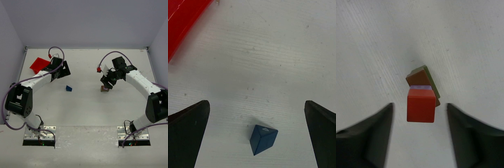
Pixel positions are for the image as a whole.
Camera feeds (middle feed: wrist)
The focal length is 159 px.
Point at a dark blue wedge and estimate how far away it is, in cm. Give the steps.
Position in the image: (263, 139)
Endpoints: (257, 154), (267, 127)
Size in the image = √((267 - 257)² + (154 - 127)²) = 29 px
Real size ≈ 4.3 cm
Depth = focal length · real size / size in the image = 159 · 4.3 / 29 = 23.6 cm
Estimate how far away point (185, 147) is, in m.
0.105
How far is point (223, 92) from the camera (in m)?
0.229
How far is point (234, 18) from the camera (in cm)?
21.4
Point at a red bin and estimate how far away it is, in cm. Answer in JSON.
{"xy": [168, 19], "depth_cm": 16.0}
